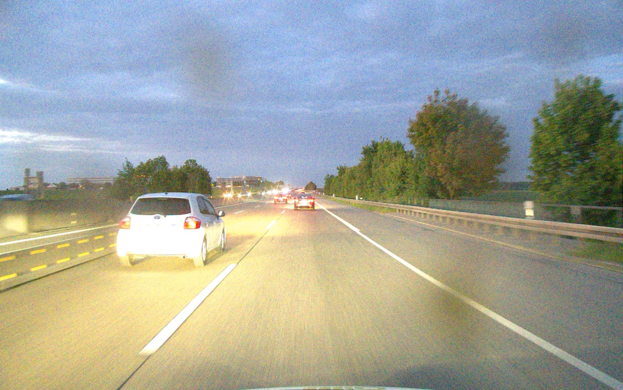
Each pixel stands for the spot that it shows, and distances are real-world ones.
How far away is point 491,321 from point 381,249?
815 centimetres

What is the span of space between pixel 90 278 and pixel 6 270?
4.95 ft

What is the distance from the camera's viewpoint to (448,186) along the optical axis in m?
38.4

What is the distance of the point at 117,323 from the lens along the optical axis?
6.14 m

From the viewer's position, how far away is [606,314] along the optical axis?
6691 mm

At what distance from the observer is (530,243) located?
15.1 metres

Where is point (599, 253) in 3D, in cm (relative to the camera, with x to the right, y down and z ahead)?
(623, 129, 1153)

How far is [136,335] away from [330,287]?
12.2ft

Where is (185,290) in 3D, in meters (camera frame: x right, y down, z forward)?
(-2.06, 1.47, 8.23)

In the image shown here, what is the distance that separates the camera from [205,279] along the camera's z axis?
9.34 meters

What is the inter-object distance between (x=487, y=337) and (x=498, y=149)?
35.7 m

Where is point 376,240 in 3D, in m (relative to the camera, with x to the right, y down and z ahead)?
(1.97, 1.53, 17.29)

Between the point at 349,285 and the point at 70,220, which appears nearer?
the point at 349,285

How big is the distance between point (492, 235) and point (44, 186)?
60.0 m

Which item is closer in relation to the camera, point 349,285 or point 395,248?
point 349,285

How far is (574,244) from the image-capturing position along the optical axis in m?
14.2

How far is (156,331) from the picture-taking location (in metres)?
5.81

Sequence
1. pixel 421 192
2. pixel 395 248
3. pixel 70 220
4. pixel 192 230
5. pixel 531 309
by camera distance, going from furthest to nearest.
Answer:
pixel 421 192, pixel 70 220, pixel 395 248, pixel 192 230, pixel 531 309

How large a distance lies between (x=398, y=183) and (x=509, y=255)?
43270mm

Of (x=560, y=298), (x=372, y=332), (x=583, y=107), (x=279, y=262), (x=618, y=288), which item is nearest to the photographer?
(x=372, y=332)

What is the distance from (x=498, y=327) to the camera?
6023 mm

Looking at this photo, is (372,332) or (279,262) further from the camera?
(279,262)

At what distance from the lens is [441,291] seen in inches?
322
